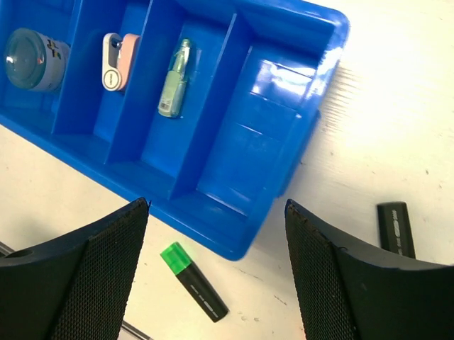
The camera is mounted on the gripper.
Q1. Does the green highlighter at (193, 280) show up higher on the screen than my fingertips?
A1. No.

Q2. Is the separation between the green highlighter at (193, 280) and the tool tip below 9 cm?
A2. No.

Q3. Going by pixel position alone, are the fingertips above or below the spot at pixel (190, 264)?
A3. Above.

